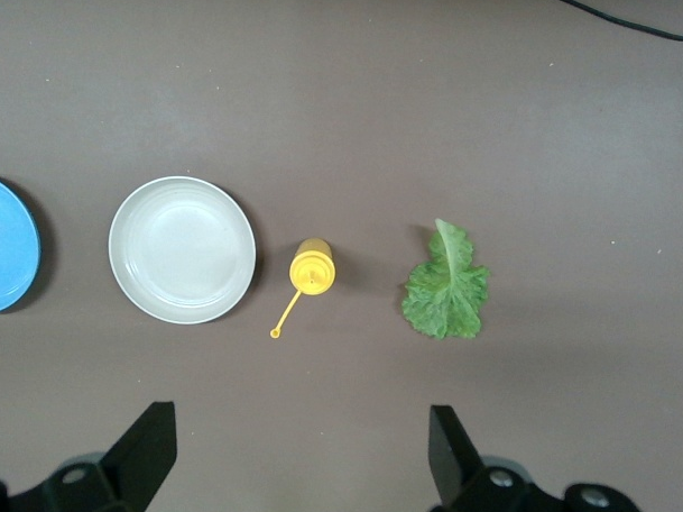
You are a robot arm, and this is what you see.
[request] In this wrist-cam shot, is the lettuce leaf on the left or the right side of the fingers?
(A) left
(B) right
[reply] B
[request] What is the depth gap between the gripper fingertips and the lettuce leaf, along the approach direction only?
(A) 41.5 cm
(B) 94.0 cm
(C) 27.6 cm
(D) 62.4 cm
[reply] A
